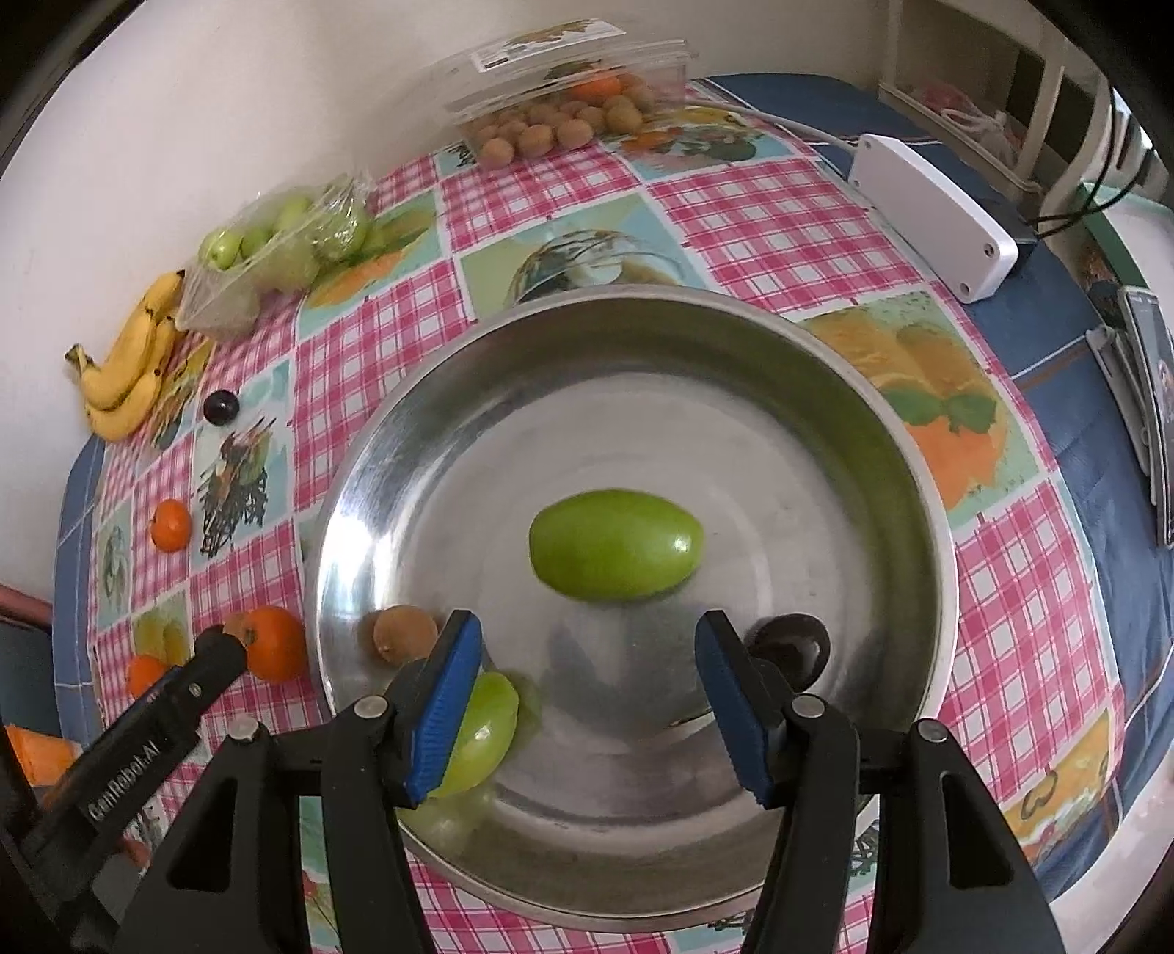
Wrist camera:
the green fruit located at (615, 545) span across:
3.7 centimeters.
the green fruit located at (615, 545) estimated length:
5.7 centimeters.
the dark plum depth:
12.8 centimeters.
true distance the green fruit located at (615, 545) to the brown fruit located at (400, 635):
8.7 centimeters.
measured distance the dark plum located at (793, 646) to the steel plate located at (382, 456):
17.0 centimeters.
